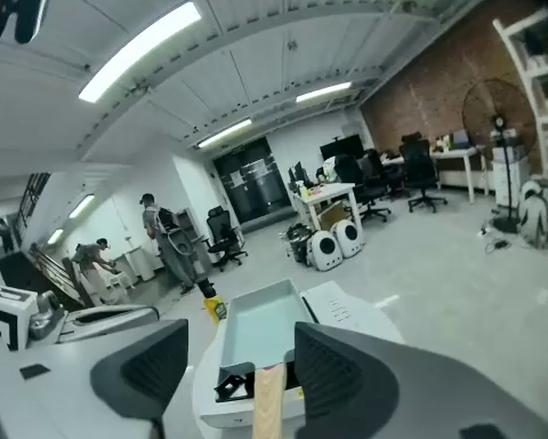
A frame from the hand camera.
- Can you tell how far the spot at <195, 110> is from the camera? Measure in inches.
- 102.4 inches
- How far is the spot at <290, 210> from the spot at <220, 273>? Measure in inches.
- 114.9 inches
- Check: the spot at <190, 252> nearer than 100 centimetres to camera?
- no
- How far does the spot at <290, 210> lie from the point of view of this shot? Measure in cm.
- 505.2 centimetres
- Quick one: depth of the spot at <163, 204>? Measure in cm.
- 291.1 centimetres
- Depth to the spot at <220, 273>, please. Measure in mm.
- 2762 millimetres
